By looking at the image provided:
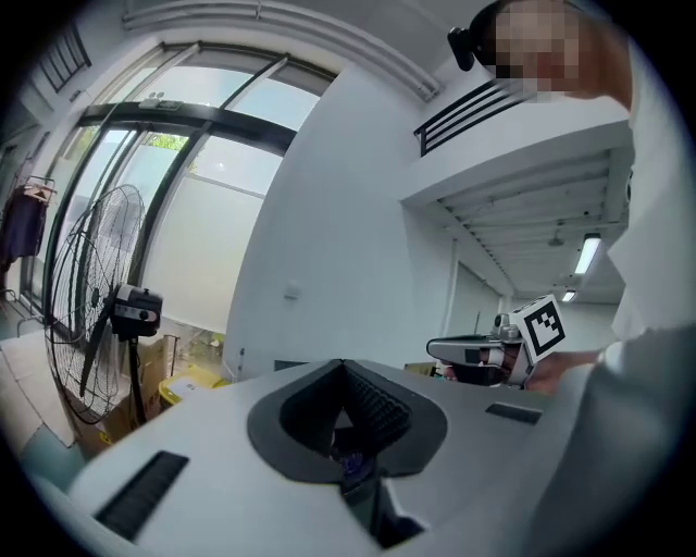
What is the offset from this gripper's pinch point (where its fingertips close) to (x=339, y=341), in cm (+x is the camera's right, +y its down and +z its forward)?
(-3.6, 41.7, 115.3)

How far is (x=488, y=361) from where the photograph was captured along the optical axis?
0.156m

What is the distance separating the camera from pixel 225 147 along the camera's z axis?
42.83 inches

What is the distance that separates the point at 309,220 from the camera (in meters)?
1.142

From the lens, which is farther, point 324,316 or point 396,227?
point 396,227

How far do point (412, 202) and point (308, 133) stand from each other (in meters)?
1.177

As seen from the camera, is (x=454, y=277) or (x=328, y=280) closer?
(x=328, y=280)

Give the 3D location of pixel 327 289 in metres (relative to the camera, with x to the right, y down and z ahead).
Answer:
(-0.115, 0.061, 1.214)

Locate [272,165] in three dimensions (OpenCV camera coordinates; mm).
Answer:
(-661, -1084, 1286)

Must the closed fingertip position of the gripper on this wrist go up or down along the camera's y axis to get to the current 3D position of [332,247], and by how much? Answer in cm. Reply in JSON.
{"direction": "up", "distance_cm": 31.1}

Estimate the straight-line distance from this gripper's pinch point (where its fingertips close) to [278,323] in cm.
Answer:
107.8

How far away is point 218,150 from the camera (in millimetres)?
1060

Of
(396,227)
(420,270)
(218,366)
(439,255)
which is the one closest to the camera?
(218,366)

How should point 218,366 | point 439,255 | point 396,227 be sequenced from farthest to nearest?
point 439,255, point 396,227, point 218,366

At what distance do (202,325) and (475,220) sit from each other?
3.132 m

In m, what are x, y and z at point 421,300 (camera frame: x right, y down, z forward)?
(0.844, 0.207, 1.681)

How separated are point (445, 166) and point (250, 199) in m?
1.684

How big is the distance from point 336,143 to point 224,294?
1599 millimetres

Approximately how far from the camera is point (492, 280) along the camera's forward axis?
2.887 m

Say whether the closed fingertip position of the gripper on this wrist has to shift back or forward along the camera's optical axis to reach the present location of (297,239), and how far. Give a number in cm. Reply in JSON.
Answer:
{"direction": "forward", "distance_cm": 100.0}

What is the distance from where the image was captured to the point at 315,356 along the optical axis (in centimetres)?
117.8

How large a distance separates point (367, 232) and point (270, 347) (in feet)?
3.809

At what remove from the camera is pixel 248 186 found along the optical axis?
47.53 inches

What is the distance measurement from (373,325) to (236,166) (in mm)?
1889

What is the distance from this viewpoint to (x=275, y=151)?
126.2 centimetres

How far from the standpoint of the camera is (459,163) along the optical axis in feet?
3.230

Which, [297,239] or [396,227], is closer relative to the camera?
[297,239]
